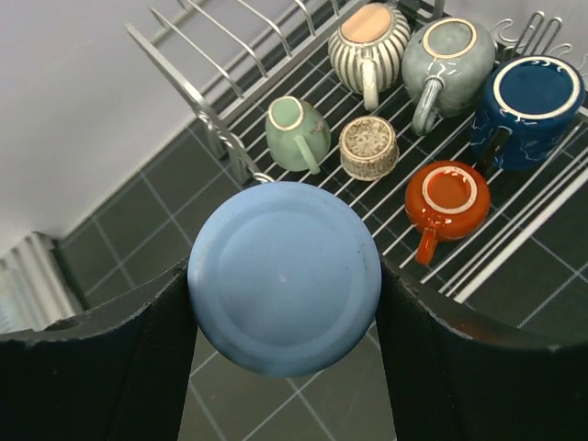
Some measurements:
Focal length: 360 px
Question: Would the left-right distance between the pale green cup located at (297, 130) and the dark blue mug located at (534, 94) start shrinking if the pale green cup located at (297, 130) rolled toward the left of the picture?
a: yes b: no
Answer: b

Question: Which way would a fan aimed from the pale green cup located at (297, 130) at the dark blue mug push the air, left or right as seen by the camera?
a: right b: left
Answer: a

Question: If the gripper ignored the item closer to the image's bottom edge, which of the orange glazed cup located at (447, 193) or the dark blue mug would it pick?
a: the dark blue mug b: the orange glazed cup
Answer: a

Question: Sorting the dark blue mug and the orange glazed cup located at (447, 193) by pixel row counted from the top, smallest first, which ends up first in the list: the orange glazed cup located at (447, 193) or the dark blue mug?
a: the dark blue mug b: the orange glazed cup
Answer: a

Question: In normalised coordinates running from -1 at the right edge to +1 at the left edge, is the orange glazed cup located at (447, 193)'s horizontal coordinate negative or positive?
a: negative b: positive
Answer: a

